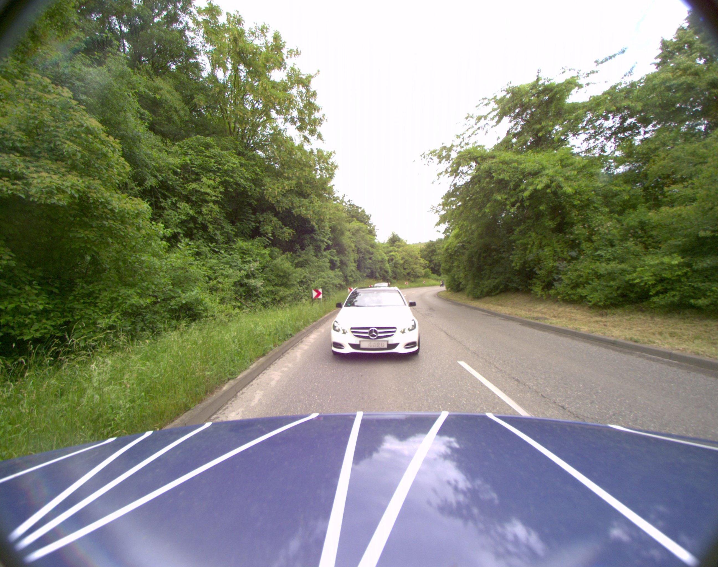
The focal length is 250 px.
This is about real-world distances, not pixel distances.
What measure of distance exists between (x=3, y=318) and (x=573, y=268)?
14.0m

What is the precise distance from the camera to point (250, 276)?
33.2 ft

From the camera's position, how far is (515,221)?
45.7 feet

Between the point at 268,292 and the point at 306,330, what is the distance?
3.82 meters

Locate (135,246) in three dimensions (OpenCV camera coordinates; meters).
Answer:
(-3.45, -0.61, 3.86)

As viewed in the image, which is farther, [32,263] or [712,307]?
[712,307]

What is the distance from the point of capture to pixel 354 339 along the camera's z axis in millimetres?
4866

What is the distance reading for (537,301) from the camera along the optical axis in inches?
462

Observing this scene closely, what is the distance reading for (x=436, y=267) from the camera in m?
76.0

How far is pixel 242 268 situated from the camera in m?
9.72

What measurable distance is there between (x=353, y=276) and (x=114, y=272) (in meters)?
28.6

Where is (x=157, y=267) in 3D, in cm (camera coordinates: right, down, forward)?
(-390, -36, 485)

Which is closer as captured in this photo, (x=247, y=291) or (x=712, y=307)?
(x=712, y=307)

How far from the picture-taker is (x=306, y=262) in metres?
16.8

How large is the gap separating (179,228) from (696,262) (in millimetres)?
14355

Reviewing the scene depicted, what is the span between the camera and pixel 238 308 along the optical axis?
8.68 m

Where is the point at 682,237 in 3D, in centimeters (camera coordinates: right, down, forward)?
(814, -124, 636)

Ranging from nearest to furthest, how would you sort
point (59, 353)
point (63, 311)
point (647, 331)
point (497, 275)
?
point (63, 311), point (59, 353), point (647, 331), point (497, 275)

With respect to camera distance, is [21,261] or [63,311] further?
[63,311]

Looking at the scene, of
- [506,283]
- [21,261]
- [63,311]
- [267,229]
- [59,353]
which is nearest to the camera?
[21,261]

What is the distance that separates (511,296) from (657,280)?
27.7 feet

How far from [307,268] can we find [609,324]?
507 inches

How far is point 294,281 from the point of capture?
12.8 metres
